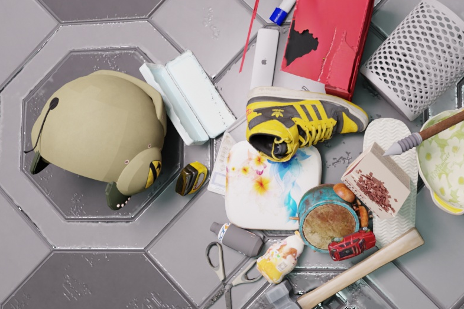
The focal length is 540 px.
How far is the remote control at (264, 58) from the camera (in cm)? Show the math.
Edges: (269, 28), (261, 86)
True span across the view ≈ 12.3 cm
Span in the image = √((269 − 261)² + (86 − 28)²) = 59 px
Distance from the camera = focal length × true span / span in the image = 540 × 12.3 / 59 = 112.6 cm
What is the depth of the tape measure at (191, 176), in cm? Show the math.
Edges: (200, 162), (183, 196)
True span across the view ≈ 7.7 cm
Span in the image = √((200 − 183)² + (196 − 162)²) = 38 px
Distance from the camera = focal length × true span / span in the image = 540 × 7.7 / 38 = 109.4 cm
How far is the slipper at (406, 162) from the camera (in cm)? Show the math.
Edges: (381, 118), (396, 239)
True span across the view ≈ 23.9 cm
Span in the image = √((396 − 381)² + (239 − 118)²) = 122 px
Distance from the camera = focal length × true span / span in the image = 540 × 23.9 / 122 = 105.8 cm
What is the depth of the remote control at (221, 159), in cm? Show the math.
Edges: (229, 132), (215, 193)
True span across the view ≈ 12.9 cm
Span in the image = √((229 − 215)² + (193 − 132)²) = 63 px
Distance from the camera = focal length × true span / span in the image = 540 × 12.9 / 63 = 110.6 cm
